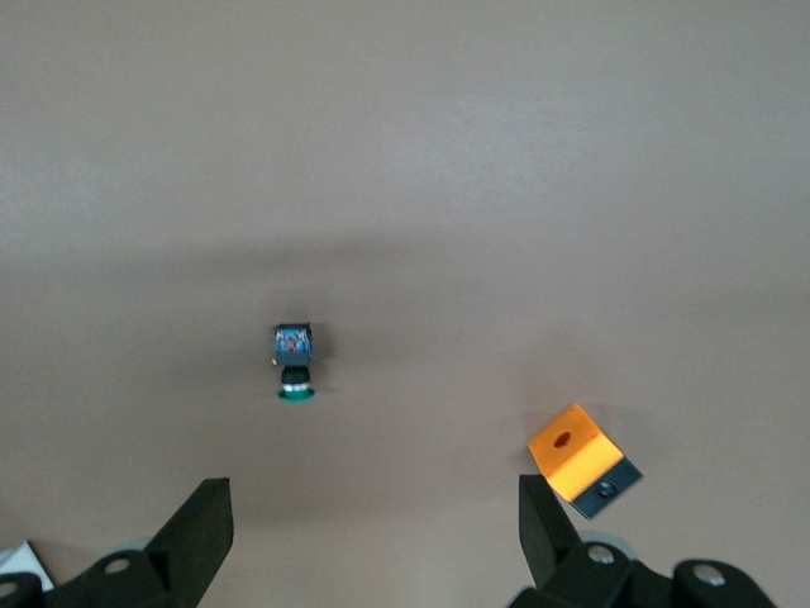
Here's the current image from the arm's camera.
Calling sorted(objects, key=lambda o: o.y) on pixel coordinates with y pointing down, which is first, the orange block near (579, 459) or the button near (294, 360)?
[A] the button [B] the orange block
[A]
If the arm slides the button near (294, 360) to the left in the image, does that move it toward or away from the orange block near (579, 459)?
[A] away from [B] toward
[A]
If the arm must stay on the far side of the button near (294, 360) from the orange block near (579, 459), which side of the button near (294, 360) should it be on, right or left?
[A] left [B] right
[A]
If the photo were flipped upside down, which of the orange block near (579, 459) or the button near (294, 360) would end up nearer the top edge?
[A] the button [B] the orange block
[B]
